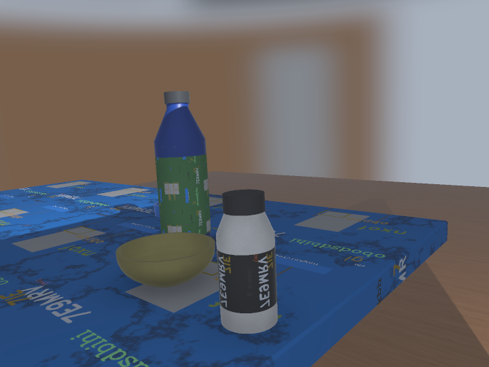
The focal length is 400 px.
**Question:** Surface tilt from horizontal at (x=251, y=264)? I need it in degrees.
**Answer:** 90°

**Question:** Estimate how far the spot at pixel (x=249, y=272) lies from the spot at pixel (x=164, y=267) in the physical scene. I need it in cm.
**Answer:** 10 cm

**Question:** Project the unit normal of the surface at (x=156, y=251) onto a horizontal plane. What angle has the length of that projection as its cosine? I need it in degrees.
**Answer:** 31°

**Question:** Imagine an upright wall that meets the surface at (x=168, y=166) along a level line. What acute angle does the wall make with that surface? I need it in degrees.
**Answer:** 0°

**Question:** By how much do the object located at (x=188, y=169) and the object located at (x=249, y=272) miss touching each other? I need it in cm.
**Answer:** 16 cm

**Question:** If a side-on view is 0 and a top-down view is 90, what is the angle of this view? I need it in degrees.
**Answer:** 9°

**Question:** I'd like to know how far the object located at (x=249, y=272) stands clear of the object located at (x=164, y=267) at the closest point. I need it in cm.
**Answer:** 5 cm

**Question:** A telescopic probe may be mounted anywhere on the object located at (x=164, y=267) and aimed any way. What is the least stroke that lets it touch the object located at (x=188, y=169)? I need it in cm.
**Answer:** 4 cm

